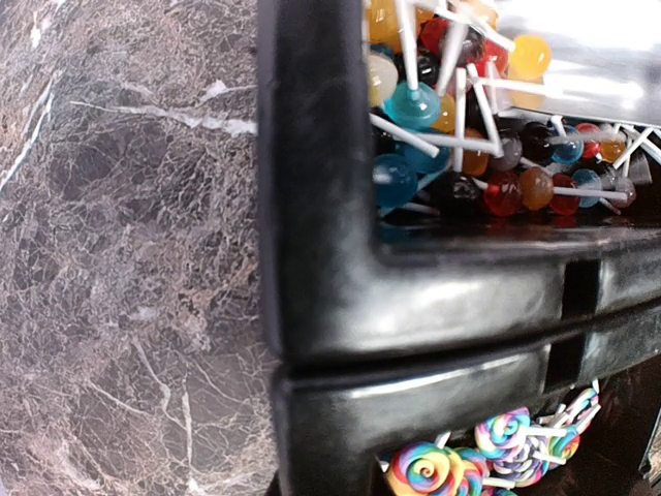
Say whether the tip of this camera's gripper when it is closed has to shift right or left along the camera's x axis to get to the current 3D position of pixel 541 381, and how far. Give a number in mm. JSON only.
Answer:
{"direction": "right", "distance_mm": 32}

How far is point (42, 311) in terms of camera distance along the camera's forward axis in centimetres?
14.4

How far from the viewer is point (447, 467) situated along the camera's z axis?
0.11m

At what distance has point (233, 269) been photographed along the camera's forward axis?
13.7cm

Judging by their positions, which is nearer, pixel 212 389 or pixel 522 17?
pixel 522 17

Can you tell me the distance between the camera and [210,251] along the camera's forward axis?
0.14 meters

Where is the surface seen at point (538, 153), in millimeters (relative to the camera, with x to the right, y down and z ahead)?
(77, -34, 106)

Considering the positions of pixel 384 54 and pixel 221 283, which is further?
pixel 221 283

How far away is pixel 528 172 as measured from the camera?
105mm

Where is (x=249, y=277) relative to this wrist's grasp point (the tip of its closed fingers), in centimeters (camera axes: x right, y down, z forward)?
(-3.1, -4.3, 4.4)

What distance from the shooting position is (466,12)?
0.09 meters

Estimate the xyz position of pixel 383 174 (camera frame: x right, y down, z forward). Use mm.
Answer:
(17, -21, 94)

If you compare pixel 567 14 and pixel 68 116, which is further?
pixel 68 116

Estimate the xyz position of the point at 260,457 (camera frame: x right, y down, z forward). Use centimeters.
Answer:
(-2.9, 9.8, 14.7)

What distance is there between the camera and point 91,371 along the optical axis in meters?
0.15

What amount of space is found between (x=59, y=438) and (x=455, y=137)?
0.842 feet

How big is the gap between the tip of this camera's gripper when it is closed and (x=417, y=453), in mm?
39

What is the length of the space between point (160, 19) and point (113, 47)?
0.03 metres

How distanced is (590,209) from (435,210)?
2.86 inches

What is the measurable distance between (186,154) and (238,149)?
22mm

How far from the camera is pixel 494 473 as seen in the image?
0.387 ft

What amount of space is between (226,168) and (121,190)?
0.05 meters

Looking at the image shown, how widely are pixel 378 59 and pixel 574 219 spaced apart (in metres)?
0.08

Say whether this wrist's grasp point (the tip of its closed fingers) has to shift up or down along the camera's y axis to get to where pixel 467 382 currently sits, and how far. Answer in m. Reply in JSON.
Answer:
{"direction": "up", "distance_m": 0.036}

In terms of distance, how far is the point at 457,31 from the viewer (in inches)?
3.40
